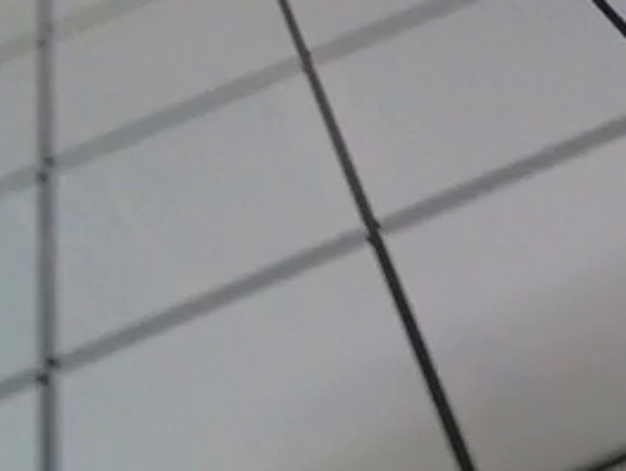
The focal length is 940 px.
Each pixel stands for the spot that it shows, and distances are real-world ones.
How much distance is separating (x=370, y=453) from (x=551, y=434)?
43 millimetres

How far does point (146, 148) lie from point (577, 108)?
0.496 feet

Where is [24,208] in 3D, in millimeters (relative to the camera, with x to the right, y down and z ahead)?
(-96, -9, 345)

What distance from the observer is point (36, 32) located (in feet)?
1.442

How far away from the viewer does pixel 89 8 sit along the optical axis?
44.0cm

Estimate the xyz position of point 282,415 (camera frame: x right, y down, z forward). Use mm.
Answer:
(-7, 45, 238)

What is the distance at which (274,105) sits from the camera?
337mm

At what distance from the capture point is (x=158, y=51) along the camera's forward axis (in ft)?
1.285

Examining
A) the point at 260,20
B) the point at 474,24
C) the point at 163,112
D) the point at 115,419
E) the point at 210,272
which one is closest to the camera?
the point at 115,419

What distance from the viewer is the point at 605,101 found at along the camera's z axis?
10.89 inches

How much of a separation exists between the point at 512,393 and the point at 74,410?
0.121 meters

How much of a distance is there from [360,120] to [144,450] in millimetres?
127

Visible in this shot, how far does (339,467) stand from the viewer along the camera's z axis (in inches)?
8.66

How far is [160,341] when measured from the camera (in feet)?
0.896

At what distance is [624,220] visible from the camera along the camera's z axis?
241mm

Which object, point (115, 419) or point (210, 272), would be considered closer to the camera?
point (115, 419)

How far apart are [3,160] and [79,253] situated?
0.076 meters

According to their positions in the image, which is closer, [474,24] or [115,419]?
[115,419]

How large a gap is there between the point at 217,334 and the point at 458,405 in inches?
3.04

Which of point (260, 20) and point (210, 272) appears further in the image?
point (260, 20)

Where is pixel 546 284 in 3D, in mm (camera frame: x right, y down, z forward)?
(60, 12, 236)

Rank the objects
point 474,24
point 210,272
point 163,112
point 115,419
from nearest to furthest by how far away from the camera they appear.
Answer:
point 115,419 < point 210,272 < point 474,24 < point 163,112

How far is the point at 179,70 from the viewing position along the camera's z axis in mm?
376
